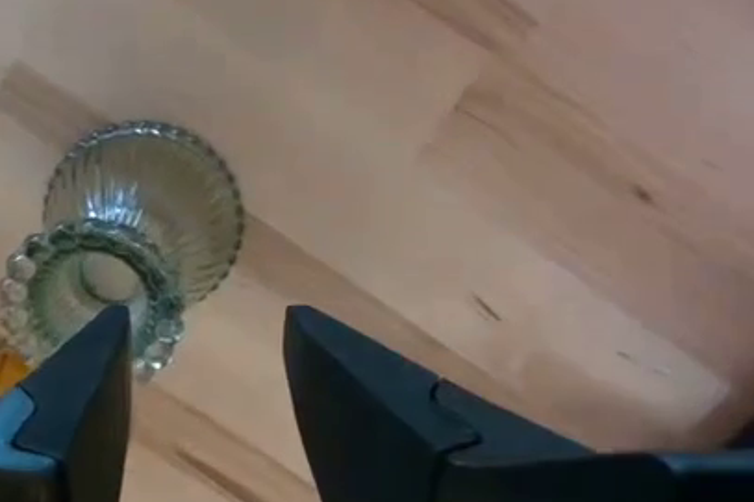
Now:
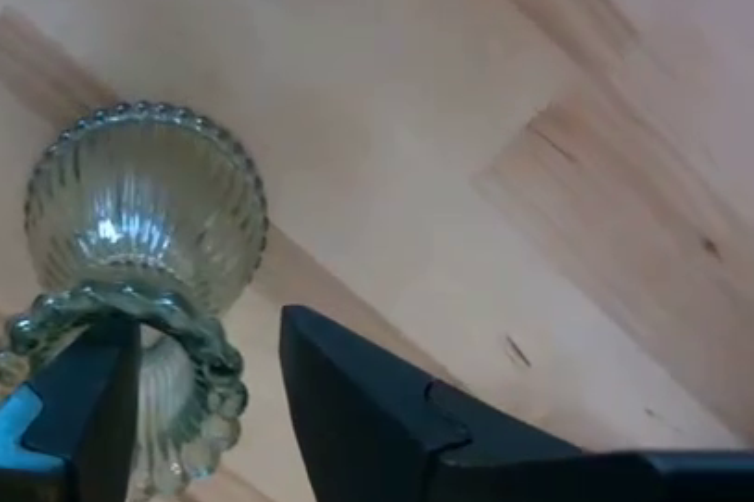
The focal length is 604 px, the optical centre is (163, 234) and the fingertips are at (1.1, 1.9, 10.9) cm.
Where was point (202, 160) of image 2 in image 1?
[180, 163]
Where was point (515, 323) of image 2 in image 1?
[479, 281]
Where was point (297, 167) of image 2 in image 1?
[264, 164]
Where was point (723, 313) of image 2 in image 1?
[672, 257]
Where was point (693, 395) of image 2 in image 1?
[664, 336]
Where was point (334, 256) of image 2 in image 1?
[305, 234]
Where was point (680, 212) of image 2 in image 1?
[610, 168]
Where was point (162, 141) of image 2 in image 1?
[145, 151]
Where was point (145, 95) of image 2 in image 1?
[130, 116]
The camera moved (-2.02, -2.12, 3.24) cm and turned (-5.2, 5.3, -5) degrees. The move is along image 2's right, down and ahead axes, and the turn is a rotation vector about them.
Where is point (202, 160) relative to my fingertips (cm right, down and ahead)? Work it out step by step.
Same point in image 1: (180, 163)
Lens distortion: small
With the camera's turn undone = (180, 163) rotated by (5.2, -5.3, 5) degrees = (133, 106)
Shift in x = 133 - 202 = -69 px
Pixels from centre = 133 - 163 = -30 px
Depth = (focal length * move right - pixels from centre * move ahead) / shift = (604 * (-2.02) - (-30) * 3.24) / (-69) = (-1220.08 - (-97.2)) / (-69) = -1122.88 / (-69) = 16.3 cm
Right of the camera = (x - centre x) * depth / focal length = (202 - 163) * 16.3 / 604 = 1.1 cm
Down from the camera = (y - centre y) * depth / focal length = (160 - 234) * 16.3 / 604 = -2.0 cm
Offset = (right, down, depth) - fingertips = (1.1, -2.0, 16.3) - (1.1, 1.9, 10.9) = (0.0, -3.9, 5.4) cm
Between the fingers? no
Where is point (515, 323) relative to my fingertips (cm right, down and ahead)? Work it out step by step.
Same point in image 1: (479, 281)
Lens distortion: small
With the camera's turn undone = (479, 281) rotated by (5.2, -5.3, 5) degrees = (407, 249)
Shift in x = 407 - 515 = -108 px
Pixels from centre = 407 - 163 = 244 px
Depth = (focal length * move right - pixels from centre * move ahead) / shift = (604 * (-2.02) - 244 * 3.24) / (-108) = (-1220.08 - 790.56) / (-108) = -2010.64 / (-108) = 18.6 cm
Right of the camera ~ 11.0 cm
Down from the camera ~ 2.8 cm
Offset = (right, down, depth) - fingertips = (11.0, 2.8, 18.6) - (1.1, 1.9, 10.9) = (9.9, 0.9, 7.7) cm
Between the fingers? no
